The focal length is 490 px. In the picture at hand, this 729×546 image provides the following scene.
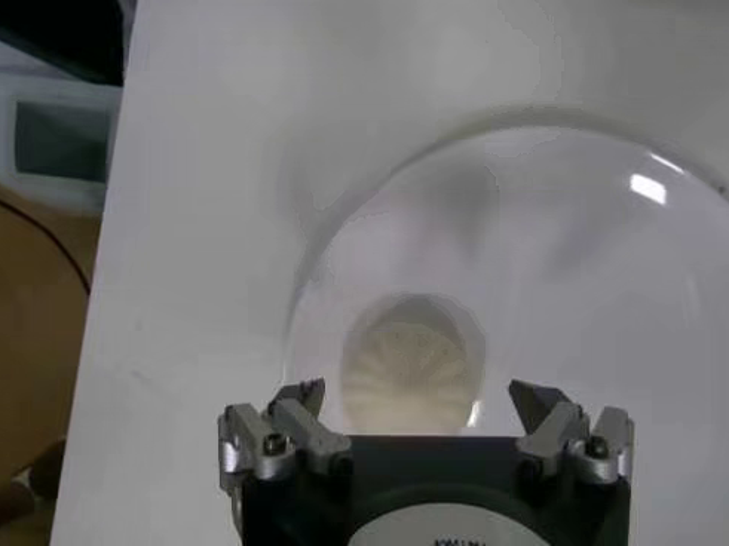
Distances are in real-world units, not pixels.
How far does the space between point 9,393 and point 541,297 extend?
1186 millimetres

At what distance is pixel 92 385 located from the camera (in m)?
0.325

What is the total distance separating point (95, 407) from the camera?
12.77 inches

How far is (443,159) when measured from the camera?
0.293m

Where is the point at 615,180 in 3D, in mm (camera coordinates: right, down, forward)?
(157, -58, 293)

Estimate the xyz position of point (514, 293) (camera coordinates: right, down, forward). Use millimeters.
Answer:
(97, 13, 306)

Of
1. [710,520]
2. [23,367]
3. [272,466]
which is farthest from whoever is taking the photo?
[23,367]

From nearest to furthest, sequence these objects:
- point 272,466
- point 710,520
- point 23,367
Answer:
1. point 272,466
2. point 710,520
3. point 23,367

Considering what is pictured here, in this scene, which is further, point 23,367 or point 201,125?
point 23,367

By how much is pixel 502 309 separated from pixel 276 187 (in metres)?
0.167

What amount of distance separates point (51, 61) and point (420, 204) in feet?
2.573

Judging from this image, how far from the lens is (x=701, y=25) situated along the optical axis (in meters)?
0.311

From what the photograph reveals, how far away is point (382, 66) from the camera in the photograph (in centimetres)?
32.3

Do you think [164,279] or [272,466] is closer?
[272,466]

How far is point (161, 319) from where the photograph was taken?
0.325 m

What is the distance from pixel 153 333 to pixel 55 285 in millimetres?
910

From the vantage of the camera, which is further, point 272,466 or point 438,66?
point 438,66

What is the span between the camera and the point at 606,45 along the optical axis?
0.315m

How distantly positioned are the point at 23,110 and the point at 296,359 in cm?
87.3

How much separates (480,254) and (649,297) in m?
0.114

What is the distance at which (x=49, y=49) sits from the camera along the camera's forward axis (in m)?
0.760

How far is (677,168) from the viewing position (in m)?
0.286

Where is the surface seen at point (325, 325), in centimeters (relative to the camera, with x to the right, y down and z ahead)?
(-2.3, 3.2, 30.0)
